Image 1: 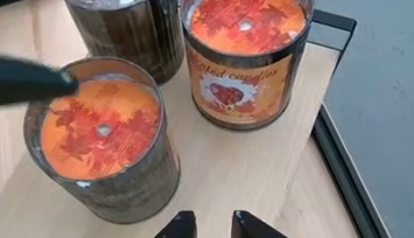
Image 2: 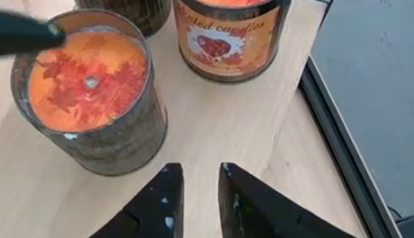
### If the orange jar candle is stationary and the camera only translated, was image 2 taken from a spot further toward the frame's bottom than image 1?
yes

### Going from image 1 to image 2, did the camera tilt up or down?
down

